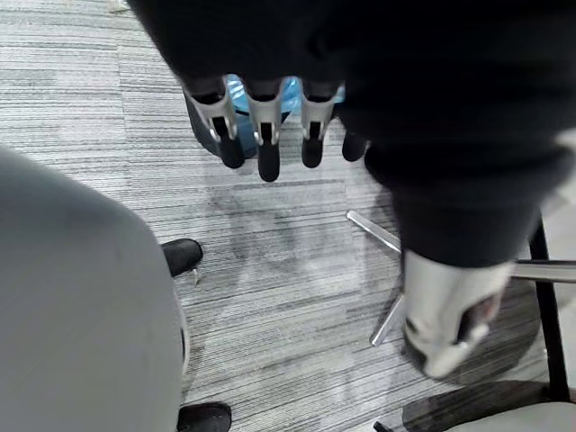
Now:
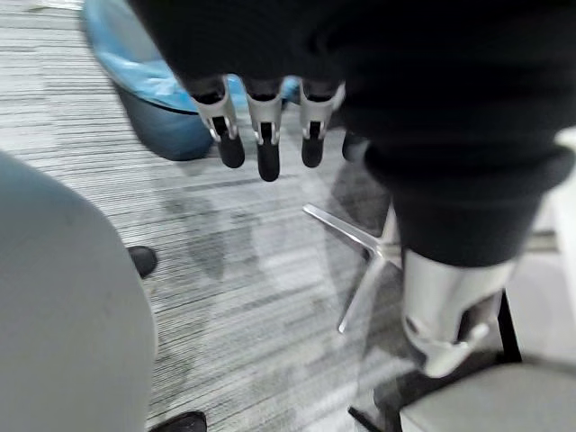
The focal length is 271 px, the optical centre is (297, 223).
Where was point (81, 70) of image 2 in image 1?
[154, 70]
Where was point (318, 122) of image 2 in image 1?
on the gripper
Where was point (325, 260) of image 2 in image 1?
[363, 269]
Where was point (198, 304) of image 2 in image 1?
[235, 299]
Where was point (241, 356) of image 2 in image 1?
[272, 355]
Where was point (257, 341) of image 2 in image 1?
[289, 343]
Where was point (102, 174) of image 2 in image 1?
[162, 167]
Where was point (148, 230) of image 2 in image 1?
[197, 224]
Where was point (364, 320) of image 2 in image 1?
[399, 335]
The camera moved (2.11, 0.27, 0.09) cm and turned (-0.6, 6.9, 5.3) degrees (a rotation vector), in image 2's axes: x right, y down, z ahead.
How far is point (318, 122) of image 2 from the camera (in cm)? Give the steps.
Match in image 1: it moves with the camera, so can't triangulate
Estimated depth ≈ 15.3 cm
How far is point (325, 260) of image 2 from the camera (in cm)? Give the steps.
Match in image 1: (363, 269)
Lens distortion: small
With the camera's turn undone = (363, 269) rotated by (0.6, -6.9, -5.3) degrees = (333, 260)
Shift in x = 333 - 325 = 8 px, too small to triangulate
Estimated depth ≈ 71.4 cm
